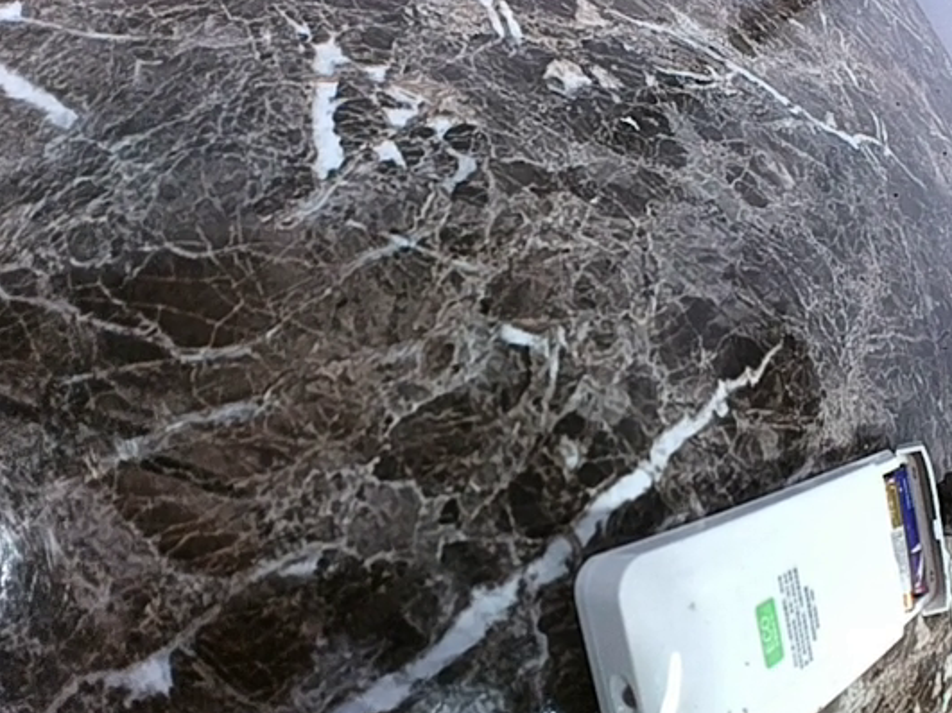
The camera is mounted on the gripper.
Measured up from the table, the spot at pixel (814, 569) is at 1.8 cm.
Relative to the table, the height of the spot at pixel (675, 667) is 1.8 cm.
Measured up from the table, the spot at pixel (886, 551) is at 1.6 cm.
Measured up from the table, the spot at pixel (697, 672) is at 1.9 cm.
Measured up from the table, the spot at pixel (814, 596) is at 1.8 cm.
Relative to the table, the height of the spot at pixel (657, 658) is 1.8 cm.
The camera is 10.5 cm above the table.
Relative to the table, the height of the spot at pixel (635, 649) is 1.8 cm.
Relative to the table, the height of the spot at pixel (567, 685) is 0.0 cm.
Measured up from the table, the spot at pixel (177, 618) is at 0.0 cm.
